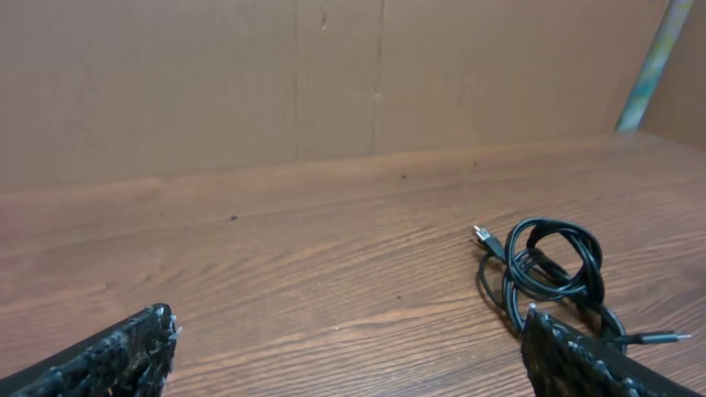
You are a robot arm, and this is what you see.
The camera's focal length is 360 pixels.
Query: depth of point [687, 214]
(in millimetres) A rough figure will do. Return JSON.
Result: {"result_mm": 527}
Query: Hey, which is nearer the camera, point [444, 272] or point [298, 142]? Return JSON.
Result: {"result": "point [444, 272]"}
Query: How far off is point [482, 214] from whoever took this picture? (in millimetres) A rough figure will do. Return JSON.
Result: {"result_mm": 504}
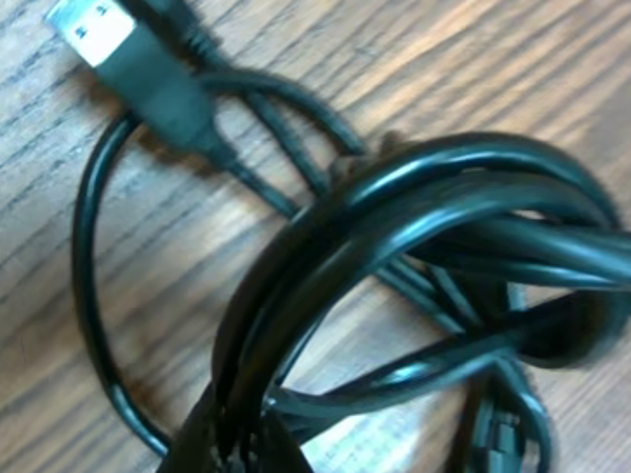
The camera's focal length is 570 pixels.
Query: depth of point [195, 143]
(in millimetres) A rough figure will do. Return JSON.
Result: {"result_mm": 119}
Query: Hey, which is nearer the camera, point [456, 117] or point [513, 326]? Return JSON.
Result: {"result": "point [513, 326]"}
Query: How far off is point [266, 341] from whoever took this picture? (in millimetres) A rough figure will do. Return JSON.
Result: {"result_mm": 78}
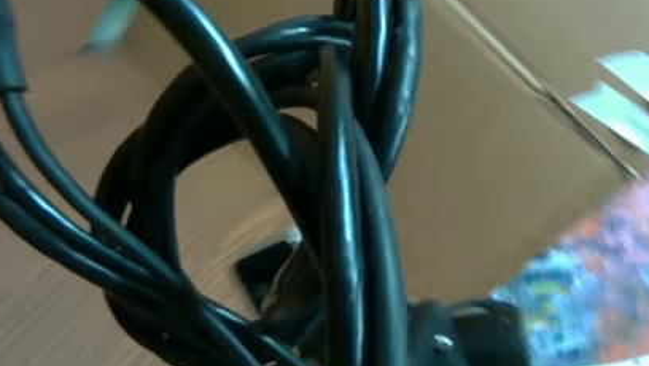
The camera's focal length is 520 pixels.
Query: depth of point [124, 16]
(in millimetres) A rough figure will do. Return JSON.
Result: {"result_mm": 969}
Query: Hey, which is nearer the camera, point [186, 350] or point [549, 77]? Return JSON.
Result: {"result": "point [186, 350]"}
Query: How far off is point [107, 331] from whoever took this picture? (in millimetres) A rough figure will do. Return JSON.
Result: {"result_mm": 564}
